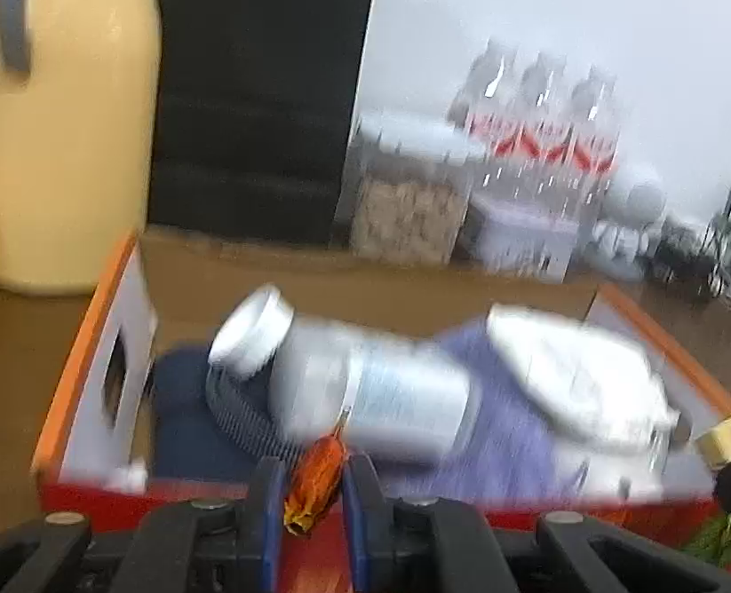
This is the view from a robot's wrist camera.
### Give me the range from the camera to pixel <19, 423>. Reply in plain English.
The z-distance from the camera to pixel <19, 423> is 11.9 in.

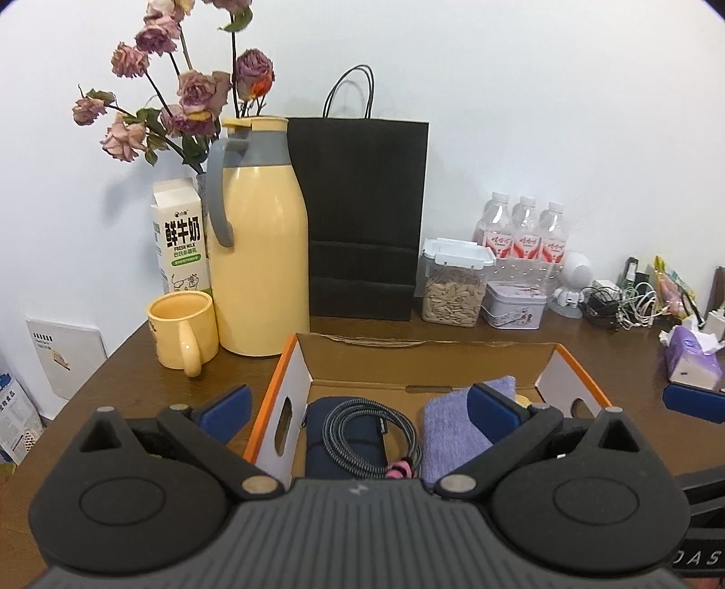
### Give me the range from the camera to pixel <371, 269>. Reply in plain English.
The z-distance from the camera to pixel <371, 269> is 21.4 in.

